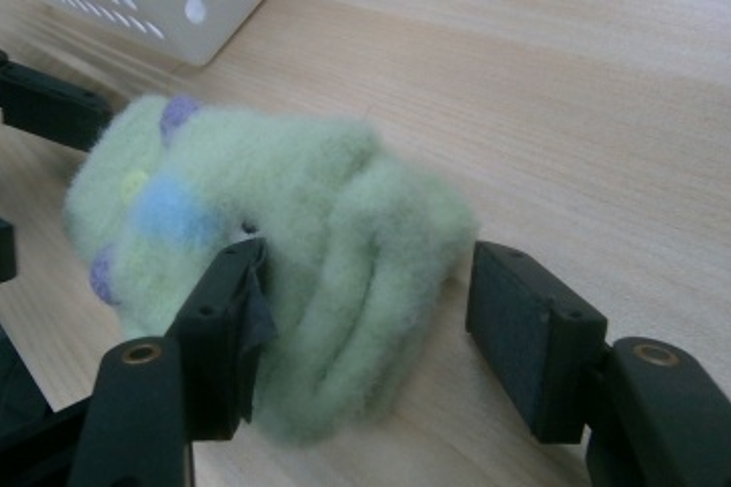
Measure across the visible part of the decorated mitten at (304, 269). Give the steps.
Actual span ≈ 10.3 cm
Endpoints: (108, 132), (417, 349)
Apparent span = √((417 − 108)² + (349 − 132)²) = 378 px
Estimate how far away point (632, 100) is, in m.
0.123
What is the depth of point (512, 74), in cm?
14.1
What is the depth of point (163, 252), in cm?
9.5
